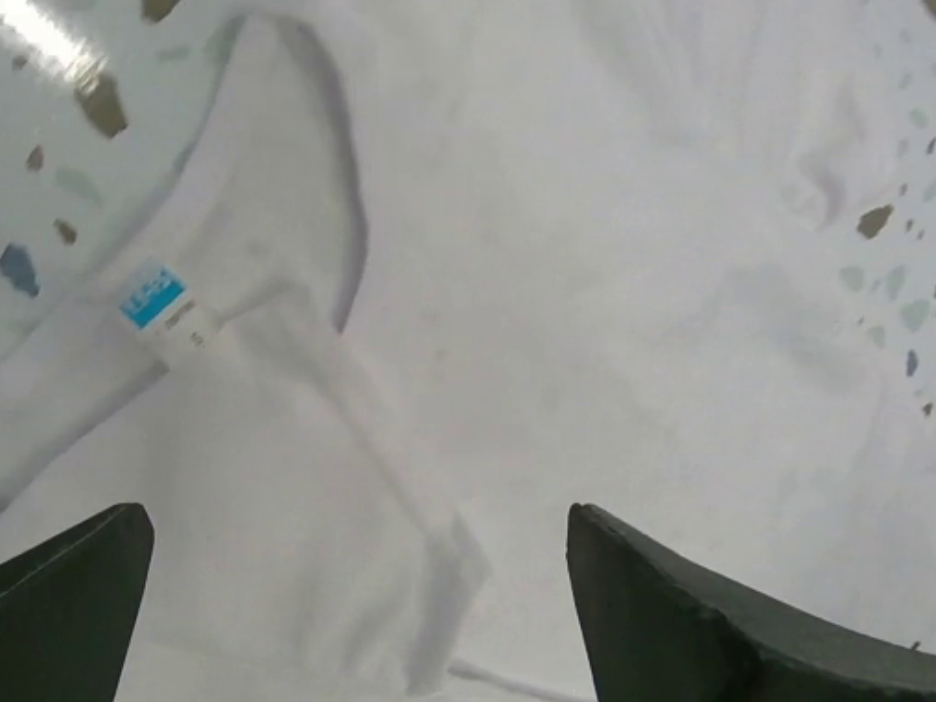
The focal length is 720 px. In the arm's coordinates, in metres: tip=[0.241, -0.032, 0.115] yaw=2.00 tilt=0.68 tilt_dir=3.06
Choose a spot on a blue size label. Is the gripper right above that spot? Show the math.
Blue size label: pixel (155, 292)
Where the gripper would land: (245, 391)
Error right in the image ≈ -0.028 m
Error up in the image ≈ 0.036 m
Image right, in the arm's axes = (cos(yaw), sin(yaw)) = (cos(2.00), sin(2.00)) = (-0.416, 0.909)
Image up, in the arm's axes = (-sin(yaw), cos(yaw)) = (-0.909, -0.416)
Move = error right × image right + error up × image up = -0.028 × (-0.416, 0.909) + 0.036 × (-0.909, -0.416) = (-0.021, -0.040) m
Target = tip + move = (0.241, -0.032) + (-0.021, -0.040) = (0.220, -0.072) m
Length of the move = √((-0.021)² + (-0.040)²) = 0.045 m
Lined up (within 0.02 m)? 0.045 ≥ 0.02, so no
